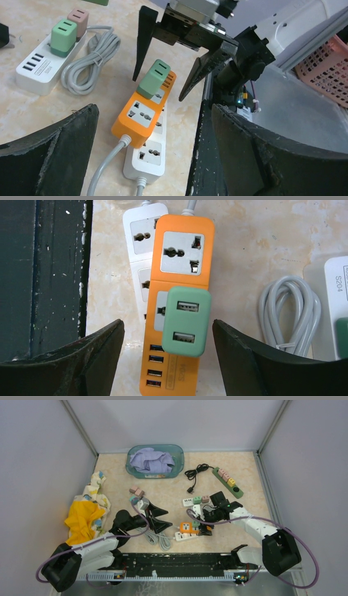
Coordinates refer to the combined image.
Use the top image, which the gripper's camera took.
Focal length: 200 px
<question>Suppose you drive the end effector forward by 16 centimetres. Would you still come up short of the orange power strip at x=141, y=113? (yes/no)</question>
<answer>no</answer>
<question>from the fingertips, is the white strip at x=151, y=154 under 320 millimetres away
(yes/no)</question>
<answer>yes</answer>
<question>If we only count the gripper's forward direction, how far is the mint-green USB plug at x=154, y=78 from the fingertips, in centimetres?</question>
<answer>10.1 centimetres along the approach axis.</answer>
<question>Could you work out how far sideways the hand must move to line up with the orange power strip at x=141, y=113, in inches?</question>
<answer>My estimate is 0.7 inches left.</answer>
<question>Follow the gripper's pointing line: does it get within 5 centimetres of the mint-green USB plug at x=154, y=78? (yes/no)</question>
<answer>no</answer>
